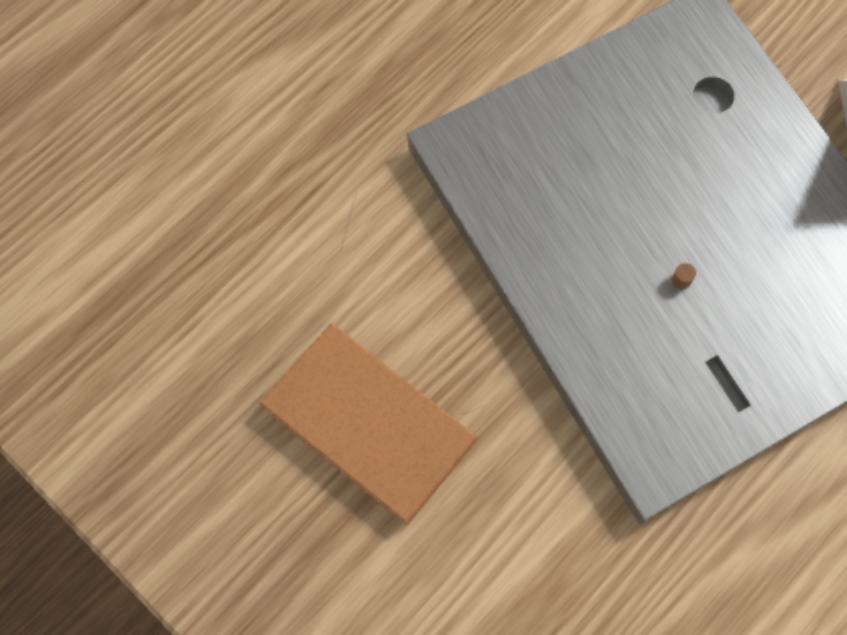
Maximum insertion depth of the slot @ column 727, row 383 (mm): 5
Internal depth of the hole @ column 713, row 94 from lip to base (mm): 6
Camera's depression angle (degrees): 70
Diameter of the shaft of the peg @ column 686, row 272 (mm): 7
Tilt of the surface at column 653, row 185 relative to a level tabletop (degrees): 0
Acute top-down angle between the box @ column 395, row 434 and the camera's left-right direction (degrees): 40
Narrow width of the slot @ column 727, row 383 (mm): 5
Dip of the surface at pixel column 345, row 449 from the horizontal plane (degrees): 0
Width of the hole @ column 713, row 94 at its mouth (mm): 15
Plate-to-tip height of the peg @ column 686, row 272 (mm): 7
